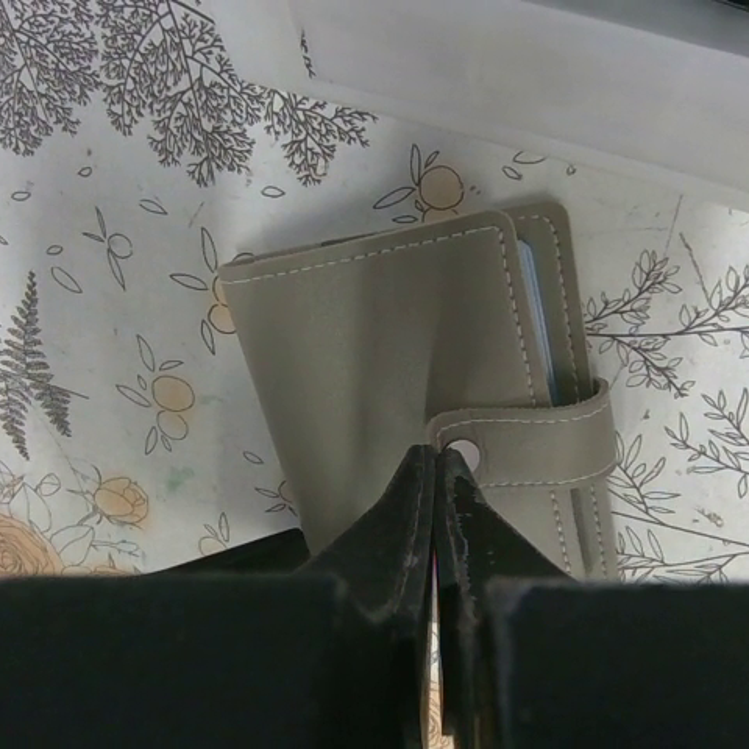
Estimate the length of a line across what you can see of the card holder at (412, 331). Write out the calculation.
Actual size ≈ 8.5 cm
Opposite edges: (275, 447), (604, 384)
Size in pixels = sqrt((604 - 275)^2 + (447 - 384)^2) = 335 px
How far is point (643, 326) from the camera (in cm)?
15.5
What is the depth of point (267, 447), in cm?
18.7
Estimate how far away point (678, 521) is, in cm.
17.1
